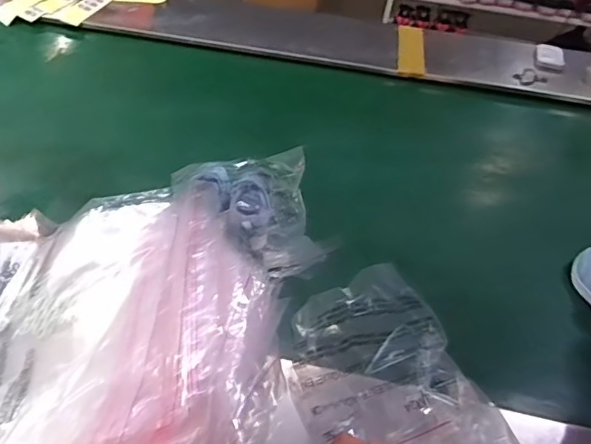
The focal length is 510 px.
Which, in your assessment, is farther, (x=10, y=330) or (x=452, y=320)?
(x=452, y=320)

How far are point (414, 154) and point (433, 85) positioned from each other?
0.559 ft

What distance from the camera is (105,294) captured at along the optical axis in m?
0.459

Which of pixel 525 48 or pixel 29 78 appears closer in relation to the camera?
pixel 29 78

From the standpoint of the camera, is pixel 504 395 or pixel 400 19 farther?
pixel 400 19

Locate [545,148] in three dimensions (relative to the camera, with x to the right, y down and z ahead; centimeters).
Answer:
(48.9, -14.5, 105.7)

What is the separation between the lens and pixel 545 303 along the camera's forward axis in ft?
2.553

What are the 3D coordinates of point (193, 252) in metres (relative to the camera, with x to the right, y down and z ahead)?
(-0.091, 0.027, 0.446)

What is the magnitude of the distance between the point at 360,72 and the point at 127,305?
2.813 ft

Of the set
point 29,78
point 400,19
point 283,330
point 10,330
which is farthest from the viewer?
point 400,19

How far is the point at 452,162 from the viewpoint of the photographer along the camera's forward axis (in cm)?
107.7

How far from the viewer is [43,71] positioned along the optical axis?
1.067 meters

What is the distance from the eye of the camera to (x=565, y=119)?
1095mm

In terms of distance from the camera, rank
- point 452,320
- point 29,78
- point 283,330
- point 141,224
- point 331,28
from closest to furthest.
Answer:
point 141,224
point 283,330
point 452,320
point 29,78
point 331,28

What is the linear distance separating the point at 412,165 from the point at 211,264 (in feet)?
2.421

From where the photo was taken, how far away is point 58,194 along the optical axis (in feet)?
2.664

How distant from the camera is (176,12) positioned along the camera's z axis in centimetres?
123.0

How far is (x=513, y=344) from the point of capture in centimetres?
73.3

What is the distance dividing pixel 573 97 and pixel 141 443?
112.3 centimetres

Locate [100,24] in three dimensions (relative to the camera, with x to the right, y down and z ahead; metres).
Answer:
(-0.461, -0.464, 1.165)

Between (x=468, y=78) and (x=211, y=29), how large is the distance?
599mm

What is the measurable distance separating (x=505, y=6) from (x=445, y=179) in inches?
62.04
